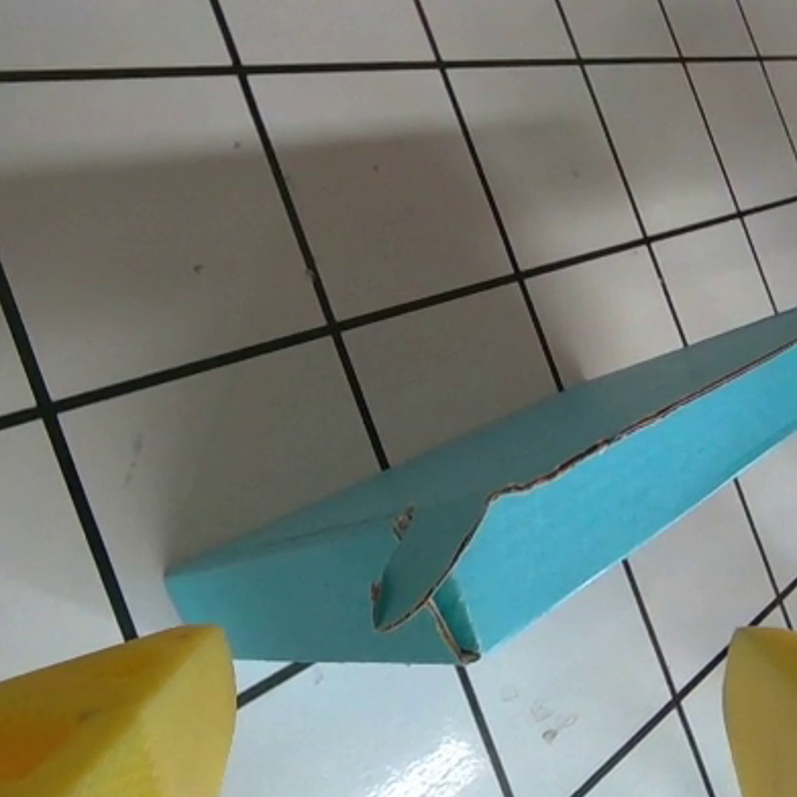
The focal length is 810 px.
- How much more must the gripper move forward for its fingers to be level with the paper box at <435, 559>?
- 3.4 cm.
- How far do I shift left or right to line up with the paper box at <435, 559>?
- Left: 0.6 cm.
